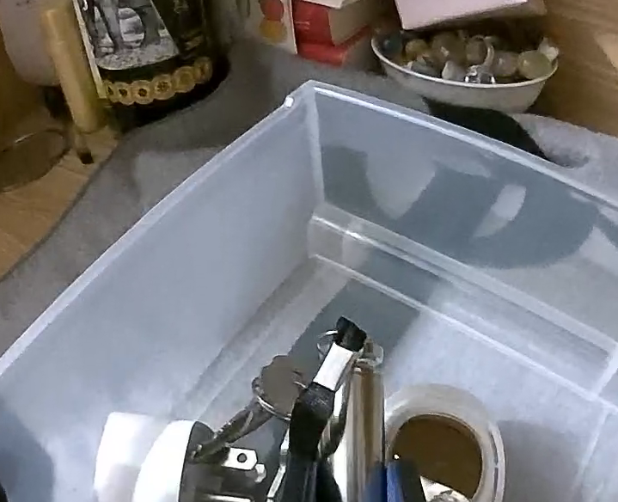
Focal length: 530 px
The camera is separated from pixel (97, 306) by 14 cm.
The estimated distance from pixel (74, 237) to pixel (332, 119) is 16 cm.
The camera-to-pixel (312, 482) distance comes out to 10 cm.
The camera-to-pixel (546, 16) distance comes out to 30 cm.
